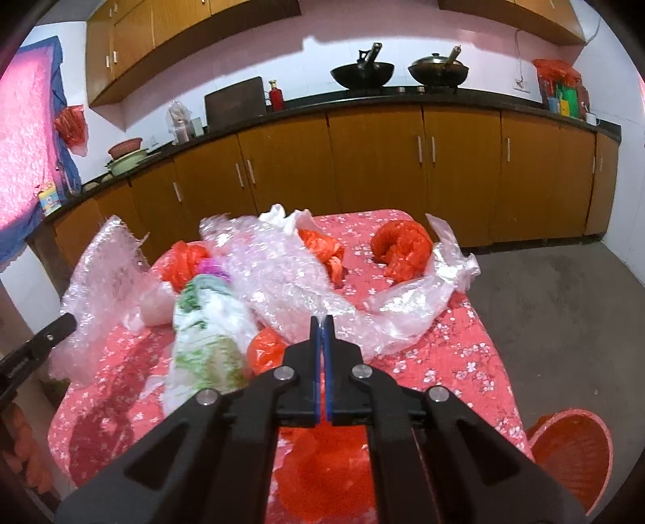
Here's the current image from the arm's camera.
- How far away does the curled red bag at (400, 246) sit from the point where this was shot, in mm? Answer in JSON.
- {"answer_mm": 269}
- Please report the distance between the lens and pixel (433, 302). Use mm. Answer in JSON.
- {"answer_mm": 222}
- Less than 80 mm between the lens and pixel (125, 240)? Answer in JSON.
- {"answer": false}
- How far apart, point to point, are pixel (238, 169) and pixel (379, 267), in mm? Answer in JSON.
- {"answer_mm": 911}
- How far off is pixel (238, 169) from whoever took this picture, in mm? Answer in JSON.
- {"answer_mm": 1001}
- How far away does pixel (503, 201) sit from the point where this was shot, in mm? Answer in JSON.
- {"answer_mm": 929}
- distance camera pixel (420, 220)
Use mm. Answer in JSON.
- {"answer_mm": 1048}
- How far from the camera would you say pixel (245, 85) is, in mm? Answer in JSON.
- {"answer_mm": 1224}
